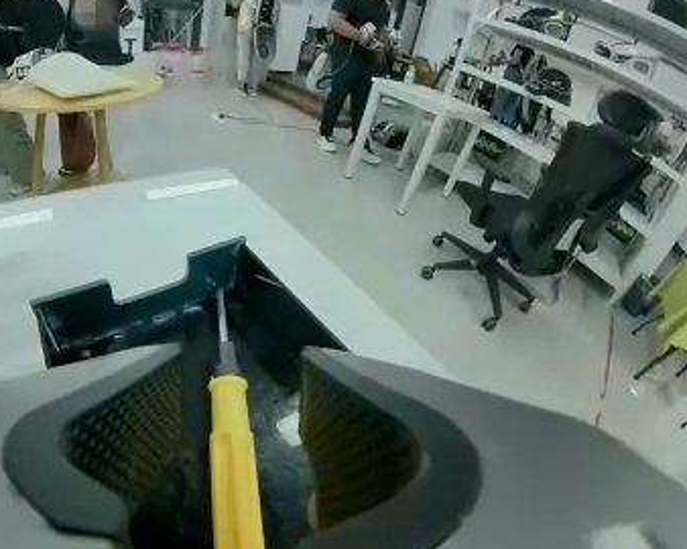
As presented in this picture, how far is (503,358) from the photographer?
146.4 cm

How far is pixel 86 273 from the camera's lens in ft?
0.573

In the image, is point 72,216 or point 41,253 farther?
point 72,216

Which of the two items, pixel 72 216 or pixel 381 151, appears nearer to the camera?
pixel 72 216

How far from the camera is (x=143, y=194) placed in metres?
0.256

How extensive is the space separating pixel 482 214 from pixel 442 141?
176.8 cm

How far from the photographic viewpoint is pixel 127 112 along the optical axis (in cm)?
206.0

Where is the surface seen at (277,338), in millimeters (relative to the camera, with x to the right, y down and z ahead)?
(-43, 45, 209)

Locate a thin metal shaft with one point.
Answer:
(222, 336)

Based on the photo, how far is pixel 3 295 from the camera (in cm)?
13.0

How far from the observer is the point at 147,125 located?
1996mm

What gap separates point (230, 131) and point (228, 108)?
67.5 centimetres

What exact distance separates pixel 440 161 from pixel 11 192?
10.794 ft

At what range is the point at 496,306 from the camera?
60.80 inches

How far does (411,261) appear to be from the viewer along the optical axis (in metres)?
1.767

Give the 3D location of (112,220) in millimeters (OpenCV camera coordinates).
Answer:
(-203, -41, 218)

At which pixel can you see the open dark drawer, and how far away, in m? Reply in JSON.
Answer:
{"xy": [106, 308], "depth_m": 0.141}

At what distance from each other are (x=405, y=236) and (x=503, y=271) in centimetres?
59.0

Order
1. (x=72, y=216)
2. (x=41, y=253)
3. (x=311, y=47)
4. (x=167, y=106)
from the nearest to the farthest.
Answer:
(x=41, y=253) < (x=72, y=216) < (x=167, y=106) < (x=311, y=47)
